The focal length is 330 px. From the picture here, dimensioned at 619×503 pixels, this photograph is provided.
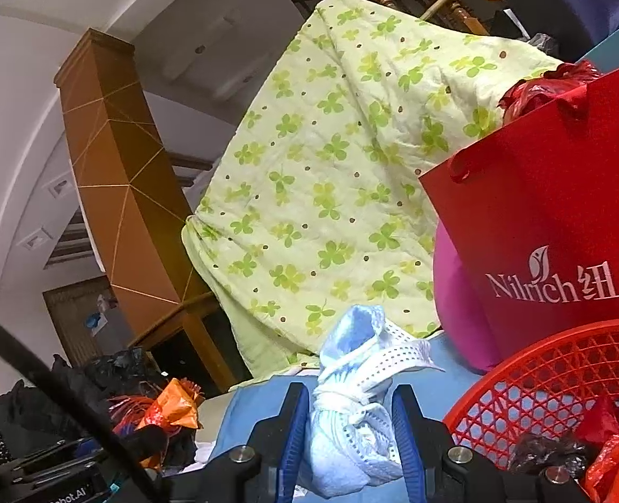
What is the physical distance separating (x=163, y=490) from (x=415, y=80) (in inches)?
35.48

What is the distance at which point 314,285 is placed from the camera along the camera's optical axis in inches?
47.46

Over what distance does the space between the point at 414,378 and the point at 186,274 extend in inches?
42.74

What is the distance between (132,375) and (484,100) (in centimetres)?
146.5

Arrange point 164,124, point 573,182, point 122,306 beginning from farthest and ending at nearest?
point 164,124 > point 122,306 > point 573,182

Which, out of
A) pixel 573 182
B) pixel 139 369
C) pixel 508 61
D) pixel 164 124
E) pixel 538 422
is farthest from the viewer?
pixel 164 124

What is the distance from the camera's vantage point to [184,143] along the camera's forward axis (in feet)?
11.77

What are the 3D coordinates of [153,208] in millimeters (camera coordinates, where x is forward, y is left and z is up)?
(1380, 713, 215)

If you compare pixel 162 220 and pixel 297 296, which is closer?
pixel 297 296

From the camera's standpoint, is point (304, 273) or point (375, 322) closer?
point (375, 322)

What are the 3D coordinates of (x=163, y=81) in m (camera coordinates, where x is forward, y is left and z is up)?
(2.588, 1.395, 1.647)

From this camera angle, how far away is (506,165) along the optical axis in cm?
23.9

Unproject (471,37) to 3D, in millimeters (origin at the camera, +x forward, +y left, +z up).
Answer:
(646, -390, 582)

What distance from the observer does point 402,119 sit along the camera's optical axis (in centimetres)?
83.1

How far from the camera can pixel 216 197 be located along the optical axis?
1.43 meters

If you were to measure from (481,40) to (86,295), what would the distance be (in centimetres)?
496.9

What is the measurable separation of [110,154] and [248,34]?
6.995ft

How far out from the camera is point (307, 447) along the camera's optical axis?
0.10 m

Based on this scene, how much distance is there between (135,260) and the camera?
4.339 feet

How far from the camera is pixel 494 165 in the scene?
250 millimetres

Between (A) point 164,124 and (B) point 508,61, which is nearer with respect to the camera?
(B) point 508,61

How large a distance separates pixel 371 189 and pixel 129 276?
111.4cm

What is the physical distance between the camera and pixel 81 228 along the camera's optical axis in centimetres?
365.6
